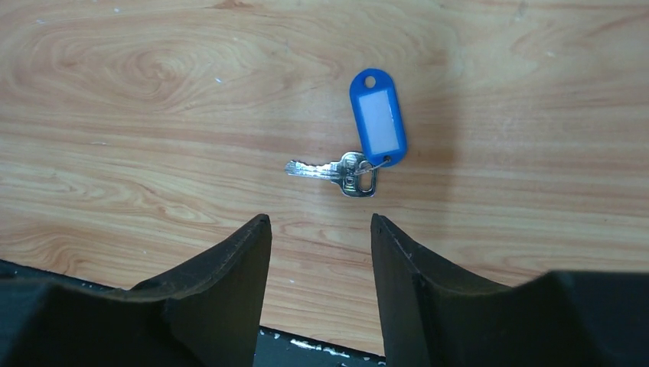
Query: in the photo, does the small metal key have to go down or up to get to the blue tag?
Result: up
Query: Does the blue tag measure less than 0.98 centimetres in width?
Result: Nope
